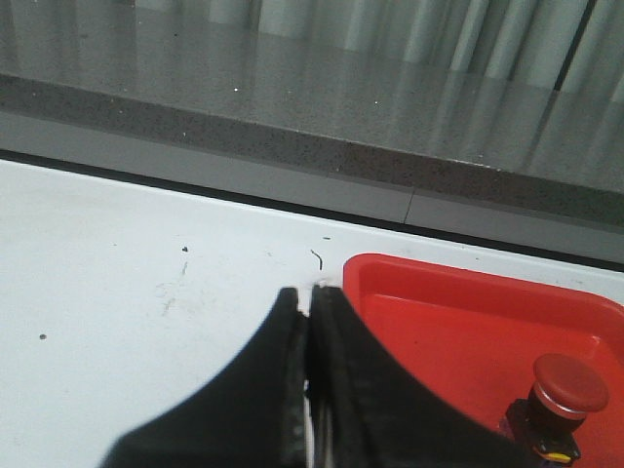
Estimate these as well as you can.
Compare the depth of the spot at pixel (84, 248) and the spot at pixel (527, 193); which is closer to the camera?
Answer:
spot at pixel (84, 248)
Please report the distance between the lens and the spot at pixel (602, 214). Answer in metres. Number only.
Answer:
0.522
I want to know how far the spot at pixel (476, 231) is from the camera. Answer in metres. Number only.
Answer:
0.553
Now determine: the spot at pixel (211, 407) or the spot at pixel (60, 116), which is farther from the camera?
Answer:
spot at pixel (60, 116)
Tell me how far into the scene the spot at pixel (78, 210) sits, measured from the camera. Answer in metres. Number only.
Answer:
0.470
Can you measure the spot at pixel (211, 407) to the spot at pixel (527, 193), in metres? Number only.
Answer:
0.515
